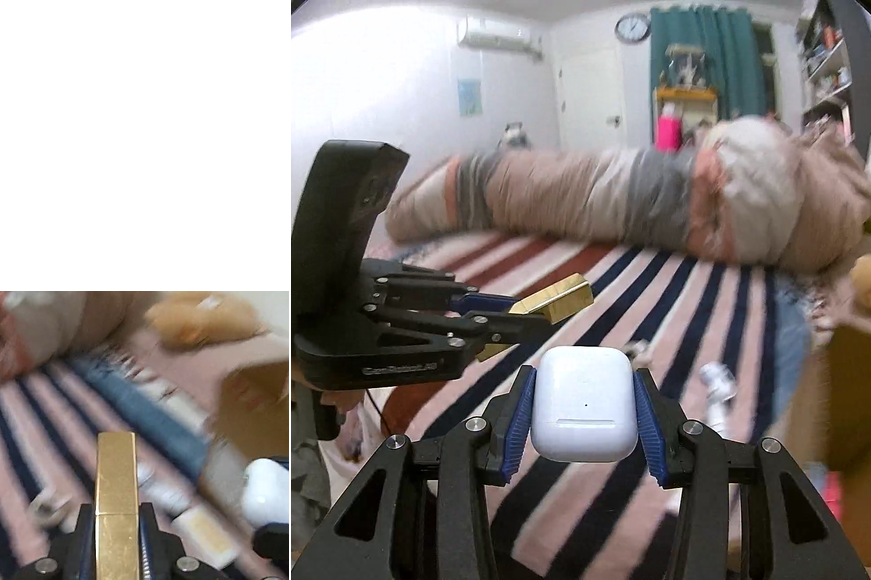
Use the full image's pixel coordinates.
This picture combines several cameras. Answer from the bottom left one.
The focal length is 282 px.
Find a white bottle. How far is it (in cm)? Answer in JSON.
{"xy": [163, 488], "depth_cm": 34.9}
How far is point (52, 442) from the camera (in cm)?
43.7
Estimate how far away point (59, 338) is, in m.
0.599
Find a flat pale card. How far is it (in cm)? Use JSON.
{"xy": [209, 534], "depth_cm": 31.0}
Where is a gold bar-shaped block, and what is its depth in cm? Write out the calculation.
Location: (117, 491)
Endpoints: (94, 529), (139, 528)
Apparent span = √((139 - 94)² + (529 - 528)²) = 45 px
True span ≈ 1.8 cm
Depth = focal length × true span / apparent span = 282 × 1.8 / 45 = 11.3 cm
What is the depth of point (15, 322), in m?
0.506
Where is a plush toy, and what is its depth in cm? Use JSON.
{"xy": [204, 316], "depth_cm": 55.0}
